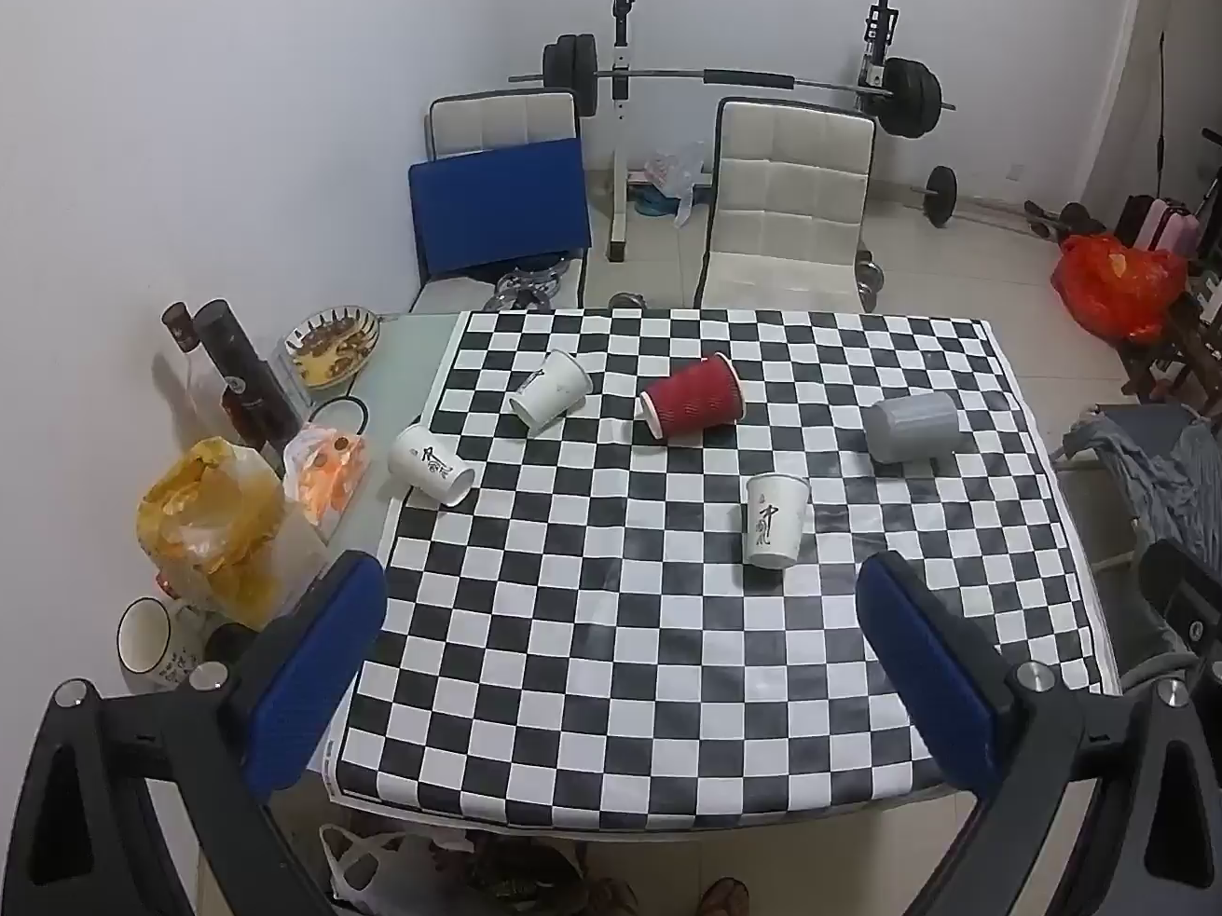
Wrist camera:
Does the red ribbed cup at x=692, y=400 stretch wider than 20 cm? nope
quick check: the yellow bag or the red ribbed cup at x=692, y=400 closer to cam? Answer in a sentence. That would be the yellow bag.
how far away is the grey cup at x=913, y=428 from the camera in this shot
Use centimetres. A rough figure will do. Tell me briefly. Estimated at 64 cm.
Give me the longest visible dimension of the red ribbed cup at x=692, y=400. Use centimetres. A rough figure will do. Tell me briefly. Approximately 12 cm.
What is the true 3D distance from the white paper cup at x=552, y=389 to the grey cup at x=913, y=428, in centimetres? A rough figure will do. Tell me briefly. Around 46 cm, point to point.
